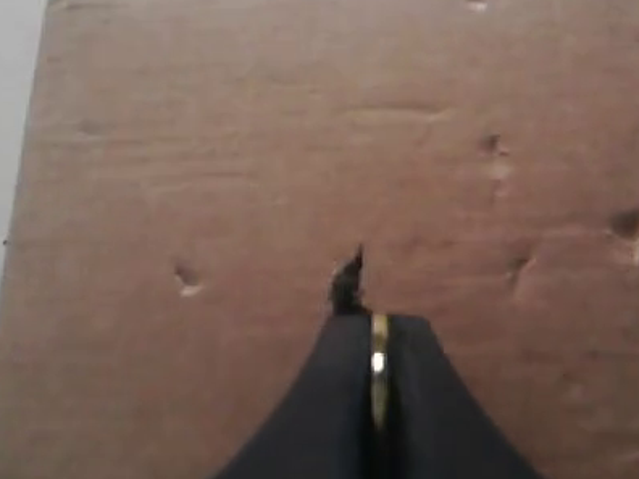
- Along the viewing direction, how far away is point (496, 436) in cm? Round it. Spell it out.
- Eight centimetres.
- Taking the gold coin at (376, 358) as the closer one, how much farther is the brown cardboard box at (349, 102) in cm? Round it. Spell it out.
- Five centimetres.
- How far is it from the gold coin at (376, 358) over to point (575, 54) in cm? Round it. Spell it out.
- Seven centimetres.
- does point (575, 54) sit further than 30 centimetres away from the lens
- No.
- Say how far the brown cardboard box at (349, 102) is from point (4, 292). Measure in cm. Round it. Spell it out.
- Seven centimetres.
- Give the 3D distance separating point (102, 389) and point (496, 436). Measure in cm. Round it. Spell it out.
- Eight centimetres.
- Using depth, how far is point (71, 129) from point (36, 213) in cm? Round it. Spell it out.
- Two centimetres.
